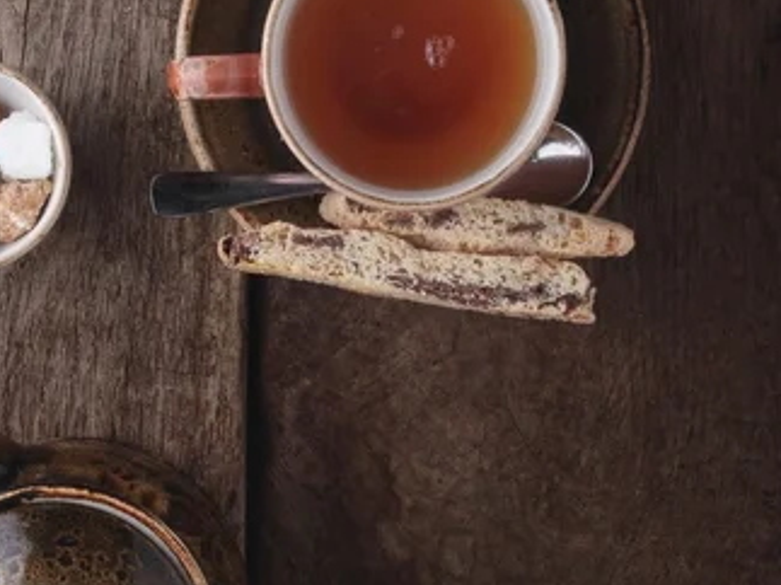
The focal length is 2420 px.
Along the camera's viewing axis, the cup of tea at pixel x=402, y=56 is 77 cm out.
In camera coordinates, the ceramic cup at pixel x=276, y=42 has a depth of 75 cm.
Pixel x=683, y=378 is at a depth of 84 cm.
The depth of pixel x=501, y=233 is 76 cm.
